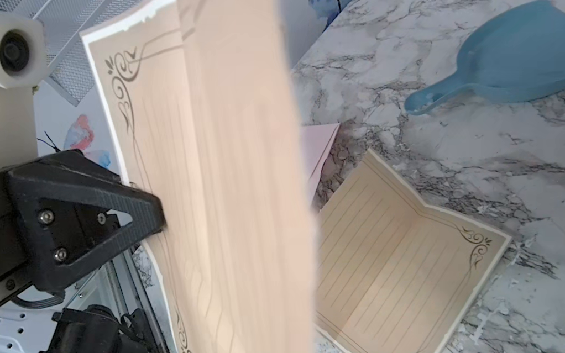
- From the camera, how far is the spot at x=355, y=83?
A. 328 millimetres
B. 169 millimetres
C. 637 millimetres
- C
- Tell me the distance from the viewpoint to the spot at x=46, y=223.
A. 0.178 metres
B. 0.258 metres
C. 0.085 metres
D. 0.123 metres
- A
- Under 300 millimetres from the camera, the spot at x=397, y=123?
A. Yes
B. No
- B
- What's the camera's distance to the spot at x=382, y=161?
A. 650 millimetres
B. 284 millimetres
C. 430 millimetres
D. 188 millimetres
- C
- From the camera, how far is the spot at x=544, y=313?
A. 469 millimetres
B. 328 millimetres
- B
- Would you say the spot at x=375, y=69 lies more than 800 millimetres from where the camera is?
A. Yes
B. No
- B
